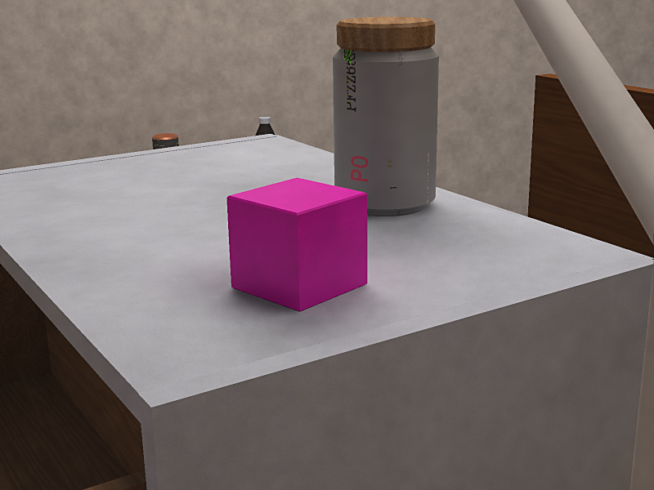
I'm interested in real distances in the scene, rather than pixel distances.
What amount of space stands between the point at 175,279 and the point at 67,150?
8.932 ft

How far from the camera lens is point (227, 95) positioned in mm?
3054

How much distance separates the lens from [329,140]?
3.166 m

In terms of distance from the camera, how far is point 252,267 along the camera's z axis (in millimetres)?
405

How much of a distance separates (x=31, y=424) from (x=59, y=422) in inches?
0.72

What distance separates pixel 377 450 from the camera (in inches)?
14.72

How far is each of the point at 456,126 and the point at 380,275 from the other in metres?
2.870

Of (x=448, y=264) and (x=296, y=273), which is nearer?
(x=296, y=273)

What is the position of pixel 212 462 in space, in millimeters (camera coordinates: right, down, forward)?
(-42, 80, 331)

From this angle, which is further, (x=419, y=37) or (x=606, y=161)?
(x=419, y=37)

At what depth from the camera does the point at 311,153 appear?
69.1cm

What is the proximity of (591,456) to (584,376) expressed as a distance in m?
0.048

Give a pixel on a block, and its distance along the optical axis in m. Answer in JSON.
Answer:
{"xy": [297, 242], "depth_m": 0.380}

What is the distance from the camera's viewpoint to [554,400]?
428mm

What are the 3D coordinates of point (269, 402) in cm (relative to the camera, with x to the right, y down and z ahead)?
(-2.2, 5.9, 33.7)

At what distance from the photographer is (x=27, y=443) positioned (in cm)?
58.6

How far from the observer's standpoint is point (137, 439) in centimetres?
52.2
